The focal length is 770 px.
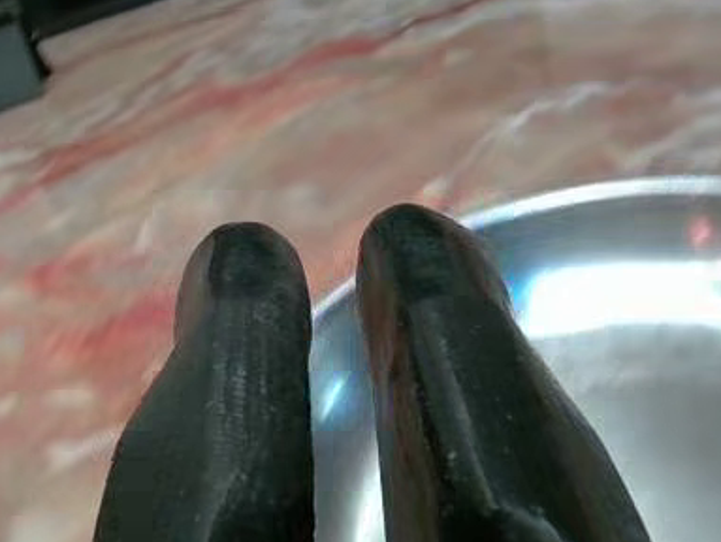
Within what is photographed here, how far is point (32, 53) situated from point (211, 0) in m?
0.197

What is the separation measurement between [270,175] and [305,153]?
0.079ft

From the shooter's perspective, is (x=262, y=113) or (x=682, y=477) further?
(x=262, y=113)

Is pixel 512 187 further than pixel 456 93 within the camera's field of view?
No

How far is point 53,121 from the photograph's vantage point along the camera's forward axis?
55.6 centimetres

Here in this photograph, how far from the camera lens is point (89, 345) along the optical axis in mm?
300

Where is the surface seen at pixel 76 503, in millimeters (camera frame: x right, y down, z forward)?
(-89, 72, 233)

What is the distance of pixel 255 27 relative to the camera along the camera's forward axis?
2.032 ft

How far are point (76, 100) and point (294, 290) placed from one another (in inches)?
22.35

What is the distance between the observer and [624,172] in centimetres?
30.5

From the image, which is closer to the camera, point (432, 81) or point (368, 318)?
point (368, 318)

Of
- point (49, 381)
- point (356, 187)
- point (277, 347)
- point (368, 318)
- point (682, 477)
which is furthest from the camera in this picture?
point (356, 187)

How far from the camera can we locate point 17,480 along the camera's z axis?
0.248 meters

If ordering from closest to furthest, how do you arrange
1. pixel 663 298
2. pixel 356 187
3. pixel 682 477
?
pixel 682 477 → pixel 663 298 → pixel 356 187

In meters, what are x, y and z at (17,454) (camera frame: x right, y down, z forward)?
(-0.119, 0.064, 0.258)

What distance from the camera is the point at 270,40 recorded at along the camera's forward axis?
1.890ft

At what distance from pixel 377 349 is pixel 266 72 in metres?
0.458

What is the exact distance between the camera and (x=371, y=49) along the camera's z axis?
1.618ft

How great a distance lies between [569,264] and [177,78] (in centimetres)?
40.8

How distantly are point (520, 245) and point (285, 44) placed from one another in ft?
1.222

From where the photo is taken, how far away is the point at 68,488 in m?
0.239

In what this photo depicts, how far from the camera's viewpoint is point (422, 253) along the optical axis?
3.49 inches

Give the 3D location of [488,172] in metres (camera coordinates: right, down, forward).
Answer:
(0.054, -0.042, 0.330)
